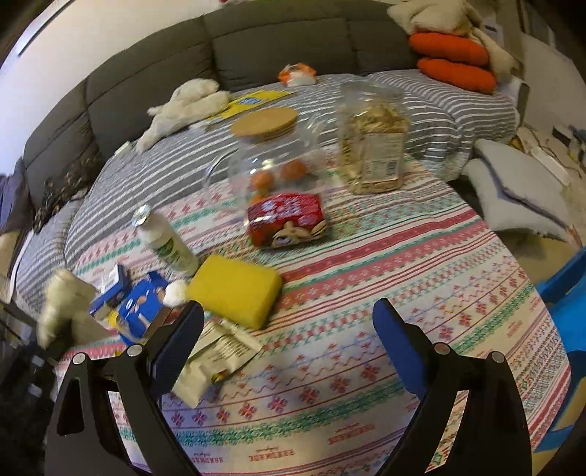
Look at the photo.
Prompt: Give a pixel on a pale flattened packet, and its distance along the optical axis in inches. Not visible? Then just say 'N/A'.
Response: (216, 357), 7.1 inches

Prompt: Please estimate how far the white bottle at (165, 242) lies from the spot at pixel (164, 214). Not visible? Then just say 'N/A'.
Response: 6.9 inches

Prompt: Please report the distance between the lens and the spot at pixel (263, 117).
Response: 9.7 inches

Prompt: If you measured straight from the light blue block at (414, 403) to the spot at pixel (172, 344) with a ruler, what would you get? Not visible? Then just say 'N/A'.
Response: N/A

